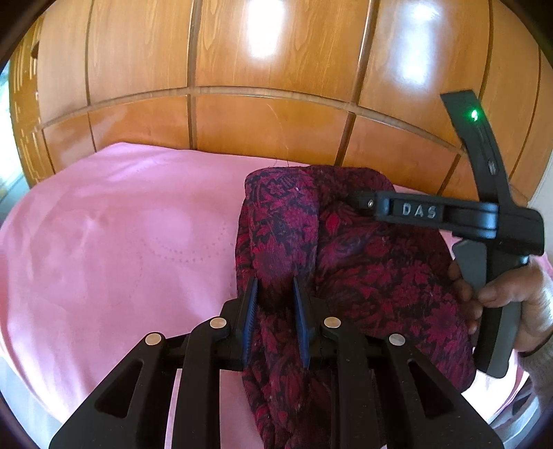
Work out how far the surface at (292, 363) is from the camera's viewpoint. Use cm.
About 10.3 cm.
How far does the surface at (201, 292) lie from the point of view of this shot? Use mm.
224 mm from the camera.
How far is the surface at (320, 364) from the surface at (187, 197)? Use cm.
They're about 33.3 cm apart.
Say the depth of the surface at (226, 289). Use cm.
23.0 cm from the camera.
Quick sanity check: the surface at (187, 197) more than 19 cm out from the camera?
Yes.
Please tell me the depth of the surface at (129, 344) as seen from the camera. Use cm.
It's 16.3 cm away.
